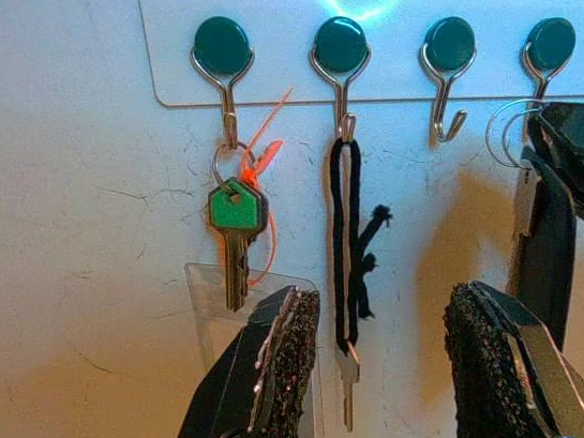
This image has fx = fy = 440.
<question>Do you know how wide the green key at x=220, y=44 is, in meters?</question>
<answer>I'd say 0.014m.</answer>
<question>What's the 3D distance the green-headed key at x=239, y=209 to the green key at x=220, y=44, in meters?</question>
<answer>Around 0.045m, point to point.</answer>
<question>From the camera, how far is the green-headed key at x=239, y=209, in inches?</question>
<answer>5.0in.</answer>
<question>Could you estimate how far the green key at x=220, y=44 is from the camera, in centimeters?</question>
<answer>It's about 11.7cm away.</answer>
